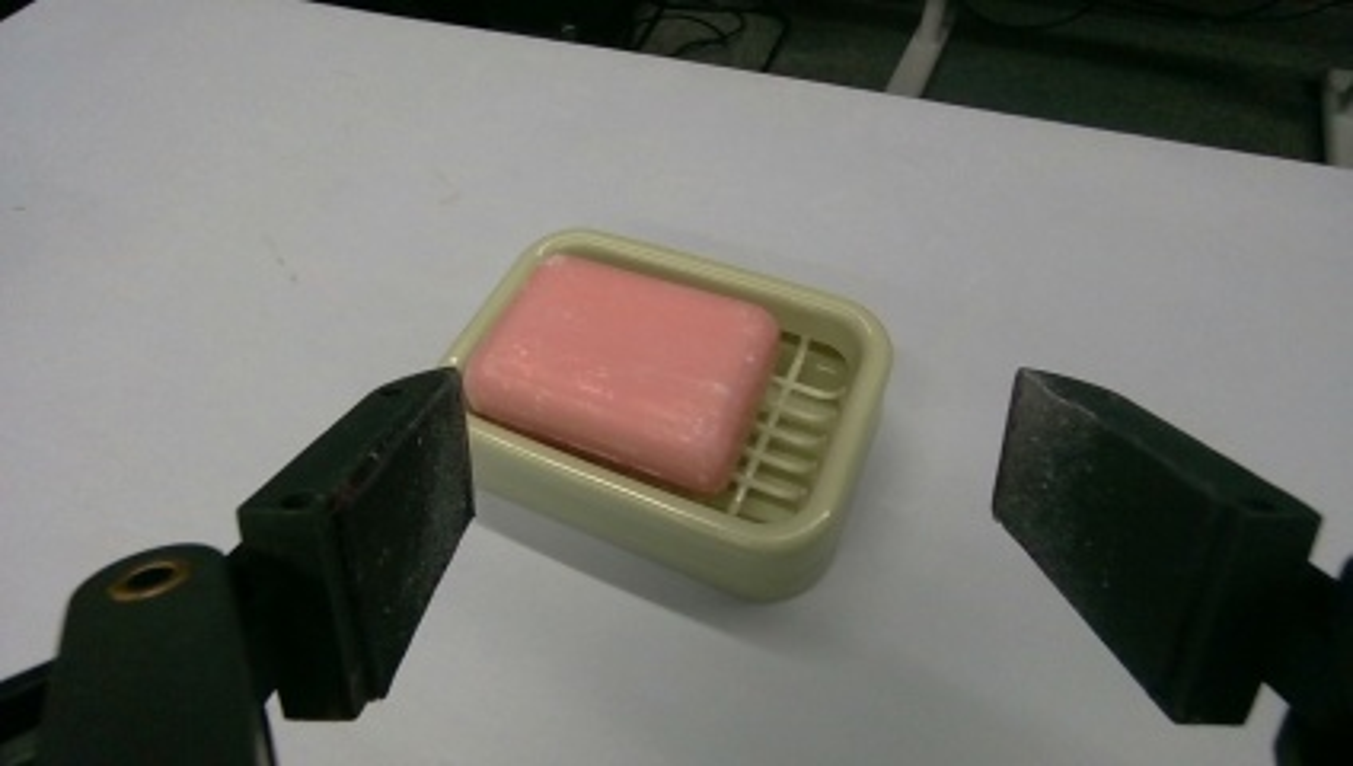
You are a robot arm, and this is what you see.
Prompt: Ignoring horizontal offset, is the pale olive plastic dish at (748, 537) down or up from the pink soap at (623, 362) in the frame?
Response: Down.

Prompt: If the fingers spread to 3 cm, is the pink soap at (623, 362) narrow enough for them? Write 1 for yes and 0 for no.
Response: 0

